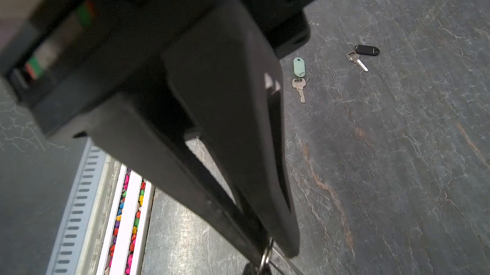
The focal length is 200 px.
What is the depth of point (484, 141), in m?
0.331
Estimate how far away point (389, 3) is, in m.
0.454
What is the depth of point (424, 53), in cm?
40.0
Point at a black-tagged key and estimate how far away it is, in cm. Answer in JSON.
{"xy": [364, 50], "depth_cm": 40.4}
